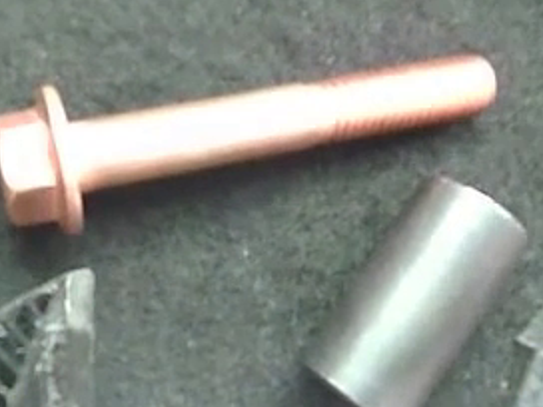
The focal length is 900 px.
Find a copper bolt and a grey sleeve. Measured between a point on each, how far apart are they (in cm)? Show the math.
Copper bolt: pixel (236, 134), depth ≈ 14.7 cm
Grey sleeve: pixel (416, 302), depth ≈ 13.7 cm
Gap across the image ≈ 3.7 cm
Depth gap = 14.7 - 13.7 = 1.0 cm
Straight-line distance = sqrt(gap across the image^2 + depth gap^2) = sqrt(3.7^2 + 1.0^2) = 3.8 cm
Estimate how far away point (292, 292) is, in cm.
15.4
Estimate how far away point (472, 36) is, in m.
0.164
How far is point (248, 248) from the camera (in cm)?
15.5
